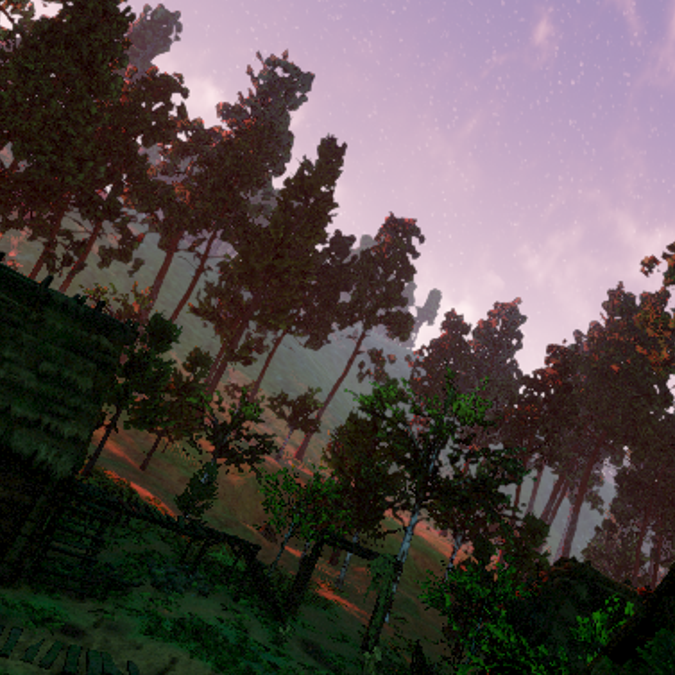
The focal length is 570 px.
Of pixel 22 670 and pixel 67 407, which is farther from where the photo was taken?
pixel 67 407

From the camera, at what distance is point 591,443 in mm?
68408

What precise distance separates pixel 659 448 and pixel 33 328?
64.4m

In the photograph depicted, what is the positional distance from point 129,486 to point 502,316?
55.7 metres

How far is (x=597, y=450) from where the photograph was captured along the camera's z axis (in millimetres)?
65288

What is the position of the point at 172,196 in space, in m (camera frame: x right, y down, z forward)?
(-15.03, -13.40, 53.45)

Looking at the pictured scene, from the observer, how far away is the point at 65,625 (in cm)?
1679

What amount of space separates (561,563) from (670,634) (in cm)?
2384

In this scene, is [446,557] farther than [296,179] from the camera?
No

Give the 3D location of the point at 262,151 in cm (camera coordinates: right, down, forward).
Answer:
(-782, -2001, 5966)

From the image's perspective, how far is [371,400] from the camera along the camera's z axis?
124ft

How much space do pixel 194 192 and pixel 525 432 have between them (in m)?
42.6

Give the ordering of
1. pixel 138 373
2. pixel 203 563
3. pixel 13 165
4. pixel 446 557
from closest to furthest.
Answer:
1. pixel 203 563
2. pixel 138 373
3. pixel 13 165
4. pixel 446 557

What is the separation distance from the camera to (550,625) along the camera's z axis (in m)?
20.5

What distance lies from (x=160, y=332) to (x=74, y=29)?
25.4 metres

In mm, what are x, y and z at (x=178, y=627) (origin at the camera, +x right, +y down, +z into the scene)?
(-4581, 8401, 19059)

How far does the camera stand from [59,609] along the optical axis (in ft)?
58.0

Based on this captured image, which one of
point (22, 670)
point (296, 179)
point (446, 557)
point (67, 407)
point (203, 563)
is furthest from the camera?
point (296, 179)

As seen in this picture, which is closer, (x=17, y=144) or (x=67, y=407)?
(x=67, y=407)

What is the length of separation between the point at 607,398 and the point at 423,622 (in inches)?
1519

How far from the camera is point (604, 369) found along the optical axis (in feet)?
208

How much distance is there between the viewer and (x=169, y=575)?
74.5ft

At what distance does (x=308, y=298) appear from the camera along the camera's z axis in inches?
2471
